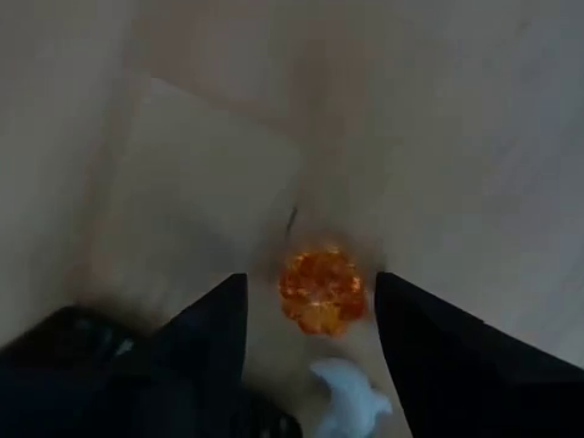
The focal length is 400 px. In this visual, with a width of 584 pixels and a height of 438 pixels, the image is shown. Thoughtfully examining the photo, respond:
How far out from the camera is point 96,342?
4.32 inches

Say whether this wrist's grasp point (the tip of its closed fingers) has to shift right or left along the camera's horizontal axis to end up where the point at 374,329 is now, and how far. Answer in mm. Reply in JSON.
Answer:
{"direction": "right", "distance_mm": 20}

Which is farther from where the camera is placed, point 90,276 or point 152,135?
point 90,276

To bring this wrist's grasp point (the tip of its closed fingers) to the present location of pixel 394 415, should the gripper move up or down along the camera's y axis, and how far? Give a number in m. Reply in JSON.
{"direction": "down", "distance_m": 0.048}

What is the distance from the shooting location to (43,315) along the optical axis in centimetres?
12.2

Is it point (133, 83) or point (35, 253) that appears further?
point (35, 253)

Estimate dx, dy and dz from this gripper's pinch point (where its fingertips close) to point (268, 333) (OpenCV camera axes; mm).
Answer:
(-12, 17, 13)

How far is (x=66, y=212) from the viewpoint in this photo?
10.5cm

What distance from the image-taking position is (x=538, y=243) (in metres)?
0.105

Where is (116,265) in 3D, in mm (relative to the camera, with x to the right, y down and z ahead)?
(-51, 14, 113)

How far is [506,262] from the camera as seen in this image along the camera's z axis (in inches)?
4.24

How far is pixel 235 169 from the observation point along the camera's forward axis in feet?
0.322

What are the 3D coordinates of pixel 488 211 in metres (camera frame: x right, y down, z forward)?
(0.049, -0.002, 0.101)

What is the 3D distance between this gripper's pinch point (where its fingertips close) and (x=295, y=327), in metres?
0.018

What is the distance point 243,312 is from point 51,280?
0.065m

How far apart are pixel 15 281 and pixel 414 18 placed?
13.1cm

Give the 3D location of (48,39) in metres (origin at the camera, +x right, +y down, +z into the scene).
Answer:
(-0.055, -0.040, 0.086)

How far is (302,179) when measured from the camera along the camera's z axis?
9.9cm

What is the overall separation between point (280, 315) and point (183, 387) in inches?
2.55

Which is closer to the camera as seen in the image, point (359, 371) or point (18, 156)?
point (18, 156)

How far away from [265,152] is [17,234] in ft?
0.251

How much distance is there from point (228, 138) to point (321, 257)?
39 millimetres

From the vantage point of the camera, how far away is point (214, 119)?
9.3 cm

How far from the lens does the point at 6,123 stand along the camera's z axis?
0.094 metres
